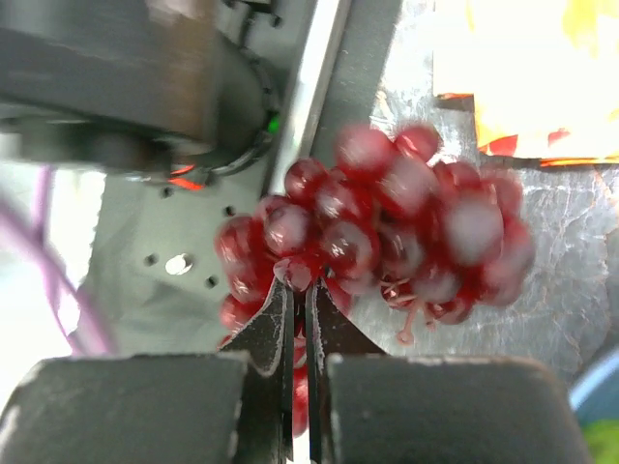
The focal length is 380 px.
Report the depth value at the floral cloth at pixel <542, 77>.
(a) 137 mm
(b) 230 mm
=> a
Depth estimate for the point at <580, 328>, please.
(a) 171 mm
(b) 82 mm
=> a
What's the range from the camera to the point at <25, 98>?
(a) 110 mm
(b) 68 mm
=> b
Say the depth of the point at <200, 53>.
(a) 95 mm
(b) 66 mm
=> a
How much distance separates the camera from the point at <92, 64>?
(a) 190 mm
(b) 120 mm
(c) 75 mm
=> c
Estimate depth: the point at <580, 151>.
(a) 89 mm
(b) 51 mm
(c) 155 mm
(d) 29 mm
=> c
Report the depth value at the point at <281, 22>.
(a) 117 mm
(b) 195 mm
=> b
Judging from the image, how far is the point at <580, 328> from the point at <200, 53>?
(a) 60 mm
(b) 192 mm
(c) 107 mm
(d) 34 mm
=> b
